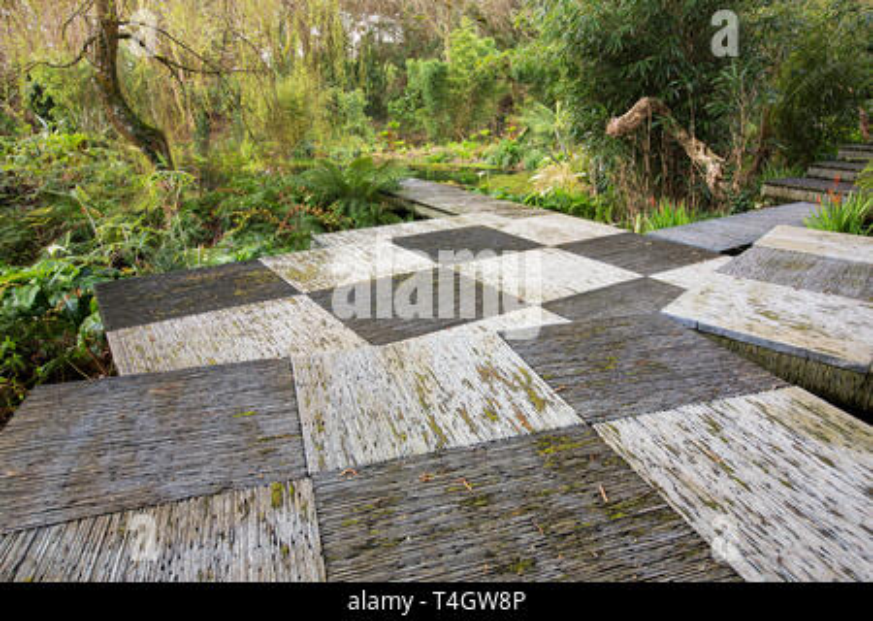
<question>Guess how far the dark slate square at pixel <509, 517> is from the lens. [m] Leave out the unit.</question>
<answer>1.68</answer>
